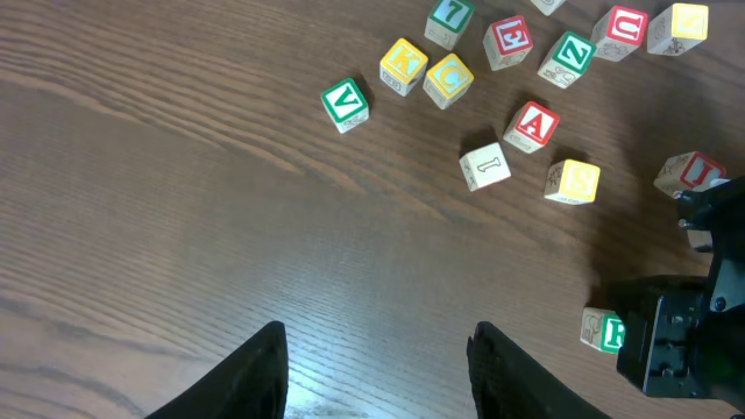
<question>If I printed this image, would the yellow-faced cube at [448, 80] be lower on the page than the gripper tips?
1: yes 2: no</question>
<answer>2</answer>
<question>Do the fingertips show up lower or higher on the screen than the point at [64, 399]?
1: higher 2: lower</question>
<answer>1</answer>
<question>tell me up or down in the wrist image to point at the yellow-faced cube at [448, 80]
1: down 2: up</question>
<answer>2</answer>
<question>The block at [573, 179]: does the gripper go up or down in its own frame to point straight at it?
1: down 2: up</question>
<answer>1</answer>
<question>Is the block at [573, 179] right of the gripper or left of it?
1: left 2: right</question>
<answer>2</answer>
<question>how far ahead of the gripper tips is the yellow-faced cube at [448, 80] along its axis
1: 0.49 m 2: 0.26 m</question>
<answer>2</answer>
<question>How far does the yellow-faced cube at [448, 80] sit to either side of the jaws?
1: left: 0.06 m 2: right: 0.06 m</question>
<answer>2</answer>
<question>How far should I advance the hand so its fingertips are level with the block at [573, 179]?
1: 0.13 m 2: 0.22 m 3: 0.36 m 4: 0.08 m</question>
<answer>2</answer>
